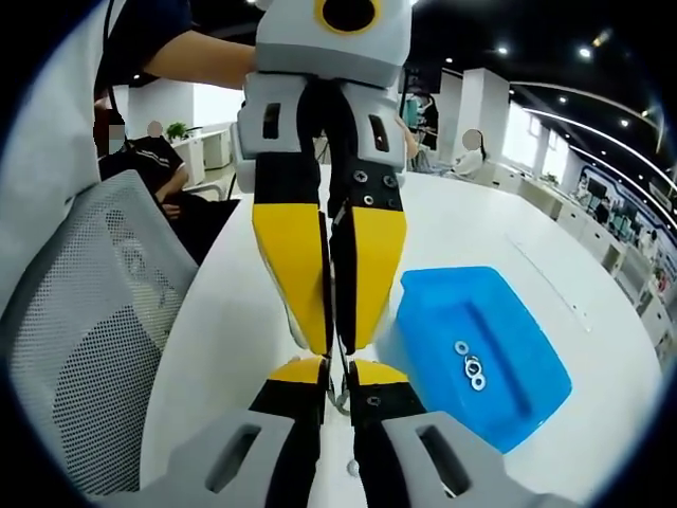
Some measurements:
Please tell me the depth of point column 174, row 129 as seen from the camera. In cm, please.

225.7 cm

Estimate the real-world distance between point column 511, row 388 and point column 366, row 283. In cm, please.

20.8 cm

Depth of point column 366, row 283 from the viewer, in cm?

6.8 cm

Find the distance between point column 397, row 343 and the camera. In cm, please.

19.2 cm

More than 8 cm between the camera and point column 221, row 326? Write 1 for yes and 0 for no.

1

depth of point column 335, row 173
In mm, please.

87 mm

